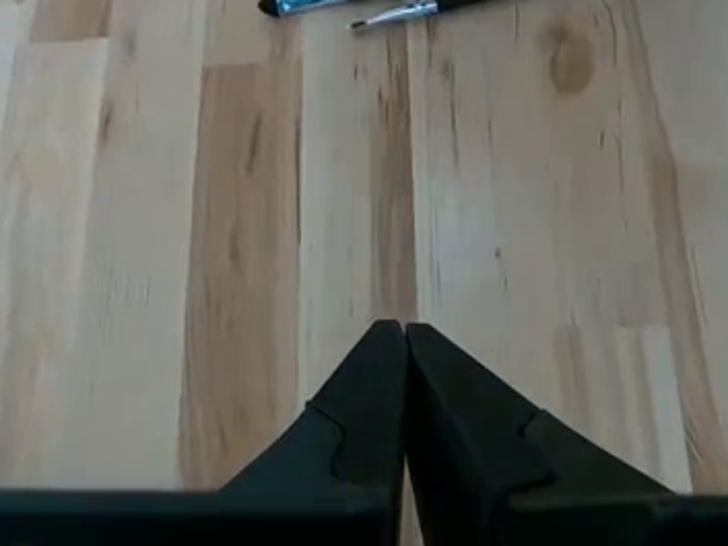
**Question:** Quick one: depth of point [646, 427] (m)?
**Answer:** Looks like 0.223 meters.

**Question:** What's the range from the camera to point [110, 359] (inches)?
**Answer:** Looks like 9.8 inches.

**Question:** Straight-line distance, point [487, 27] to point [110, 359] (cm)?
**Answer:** They're about 19.9 centimeters apart.

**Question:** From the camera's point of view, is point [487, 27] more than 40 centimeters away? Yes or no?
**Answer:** No.

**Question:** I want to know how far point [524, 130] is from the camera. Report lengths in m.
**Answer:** The depth is 0.257 meters.

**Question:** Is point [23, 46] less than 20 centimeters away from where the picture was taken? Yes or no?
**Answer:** No.

